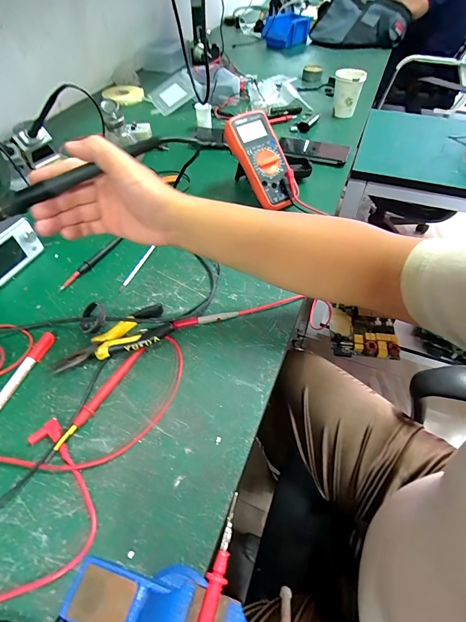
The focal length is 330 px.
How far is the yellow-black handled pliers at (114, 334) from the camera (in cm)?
41.5
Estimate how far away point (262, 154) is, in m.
0.568
